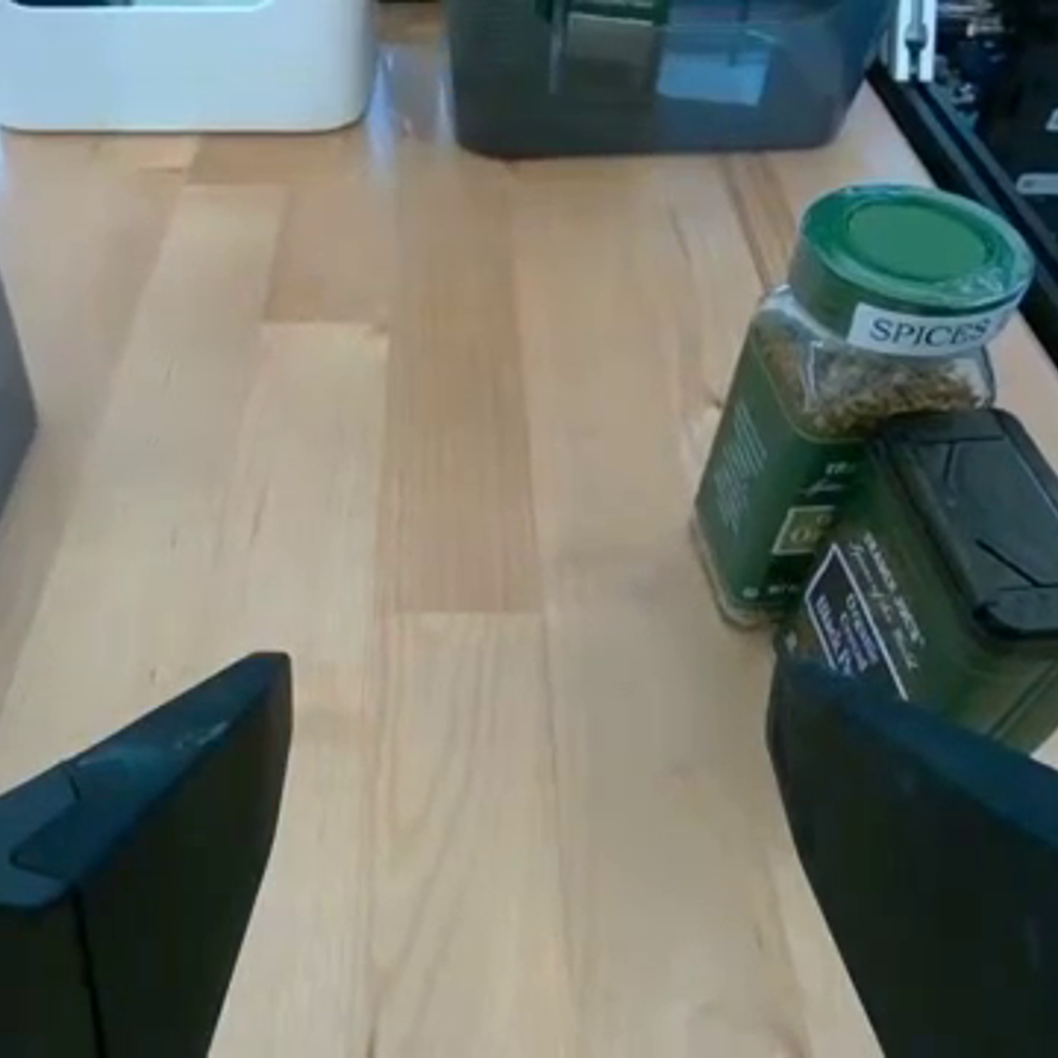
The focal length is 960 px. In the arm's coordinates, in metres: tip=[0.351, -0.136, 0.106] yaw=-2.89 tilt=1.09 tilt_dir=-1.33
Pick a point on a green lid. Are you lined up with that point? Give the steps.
Green lid: at (909, 251)
Where the gripper would land if lowered vertically: (468, 1024)
Gap right in the picture ≈ 0.088 m
Gap up in the picture ≈ 0.113 m
Picture right, in the arm's axes = (cos(yaw), sin(yaw)) = (cos(-2.89), sin(-2.89)) = (-0.969, -0.249)
Picture up, in the arm's axes = (-sin(yaw), cos(yaw)) = (0.249, -0.969)
Move = gap right * picture right + gap up * picture up = 0.088 * (-0.969, -0.249) + 0.113 * (0.249, -0.969) = (-0.057, -0.131) m
New position = tip + move = (0.351, -0.136) + (-0.057, -0.131) = (0.294, -0.267) m
Distance to move = sqrt((-0.057)^2 + (-0.131)^2) = 0.143 m
Lined up (within 0.02 m)? 0.143 >= 0.02, so no
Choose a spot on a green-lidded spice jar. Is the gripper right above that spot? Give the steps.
Green-lidded spice jar: at (877, 324)
Where the gripper would land if lowered vertically: (468, 1024)
Gap right in the picture ≈ 0.079 m
Gap up in the picture ≈ 0.098 m
Picture right, in the arm's axes = (cos(yaw), sin(yaw)) = (cos(-2.89), sin(-2.89)) = (-0.969, -0.249)
Picture up, in the arm's axes = (-sin(yaw), cos(yaw)) = (0.249, -0.969)
Move = gap right * picture right + gap up * picture up = 0.079 * (-0.969, -0.249) + 0.098 * (0.249, -0.969) = (-0.052, -0.115) m
New position = tip + move = (0.351, -0.136) + (-0.052, -0.115) = (0.299, -0.251) m
Distance to move = sqrt((-0.052)^2 + (-0.115)^2) = 0.126 m
Lined up (within 0.02 m)? 0.126 >= 0.02, so no
